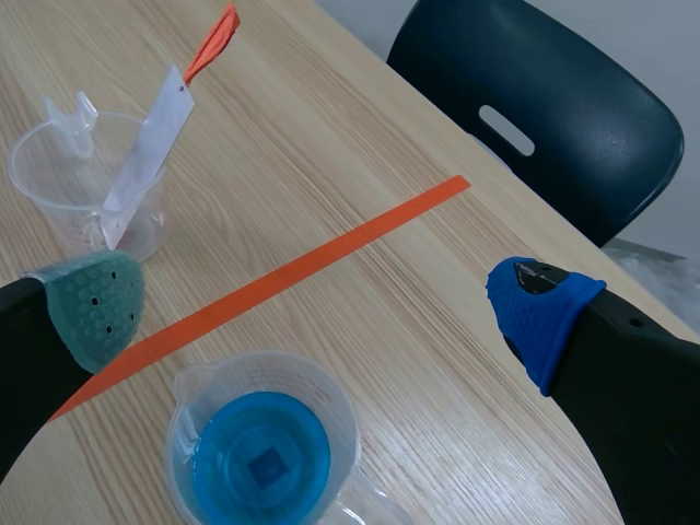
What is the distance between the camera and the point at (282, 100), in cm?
About 49.0 centimeters.

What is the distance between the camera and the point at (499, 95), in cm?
About 63.1 centimeters.

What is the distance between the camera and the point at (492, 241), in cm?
About 43.3 centimeters.

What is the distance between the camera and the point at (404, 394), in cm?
About 32.7 centimeters.

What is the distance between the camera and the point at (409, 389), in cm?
About 33.0 centimeters.

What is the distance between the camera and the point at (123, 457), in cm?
About 26.7 centimeters.

